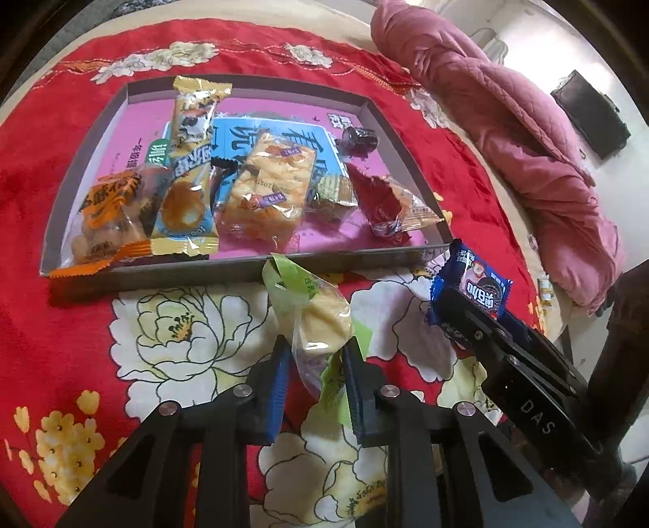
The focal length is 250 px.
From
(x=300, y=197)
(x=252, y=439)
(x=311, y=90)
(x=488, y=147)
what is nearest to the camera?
(x=252, y=439)

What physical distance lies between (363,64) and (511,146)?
0.396 metres

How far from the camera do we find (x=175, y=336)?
120 mm

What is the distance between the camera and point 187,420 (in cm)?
6.2

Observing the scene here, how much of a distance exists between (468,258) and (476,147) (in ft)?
1.851

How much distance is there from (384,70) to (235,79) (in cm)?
35.6

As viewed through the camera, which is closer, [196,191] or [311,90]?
[196,191]

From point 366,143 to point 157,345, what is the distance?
0.820 feet

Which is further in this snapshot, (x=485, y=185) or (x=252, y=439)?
(x=485, y=185)

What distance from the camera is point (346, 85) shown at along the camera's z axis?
31.3 centimetres

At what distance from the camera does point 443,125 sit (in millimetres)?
426

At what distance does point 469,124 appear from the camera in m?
0.491

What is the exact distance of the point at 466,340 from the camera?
123mm

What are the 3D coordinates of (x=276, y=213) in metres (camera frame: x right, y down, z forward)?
(-0.025, -0.038, 0.140)

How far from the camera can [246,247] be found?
154 millimetres

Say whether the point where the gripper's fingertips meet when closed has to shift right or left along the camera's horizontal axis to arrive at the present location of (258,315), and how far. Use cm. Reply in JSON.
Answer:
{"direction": "left", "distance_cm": 3.5}

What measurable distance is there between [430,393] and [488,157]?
0.604 m

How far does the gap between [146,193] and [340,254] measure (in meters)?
0.124

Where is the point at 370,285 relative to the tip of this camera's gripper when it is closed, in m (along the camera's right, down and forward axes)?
(0.037, -0.029, 0.051)

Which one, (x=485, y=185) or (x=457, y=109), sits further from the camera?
(x=457, y=109)

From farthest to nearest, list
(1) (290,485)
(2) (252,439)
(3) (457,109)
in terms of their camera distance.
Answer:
1. (3) (457,109)
2. (1) (290,485)
3. (2) (252,439)

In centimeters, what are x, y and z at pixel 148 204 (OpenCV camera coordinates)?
(-10.4, -4.4, 12.1)

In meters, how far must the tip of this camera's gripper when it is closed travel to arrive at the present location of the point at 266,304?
0.040

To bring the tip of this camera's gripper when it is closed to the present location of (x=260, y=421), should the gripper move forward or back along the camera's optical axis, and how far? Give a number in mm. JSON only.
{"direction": "back", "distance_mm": 64}

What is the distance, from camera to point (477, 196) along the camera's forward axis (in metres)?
0.331

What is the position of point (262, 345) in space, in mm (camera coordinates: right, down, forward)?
(-33, 38, 137)

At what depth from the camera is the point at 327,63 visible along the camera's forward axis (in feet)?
1.092
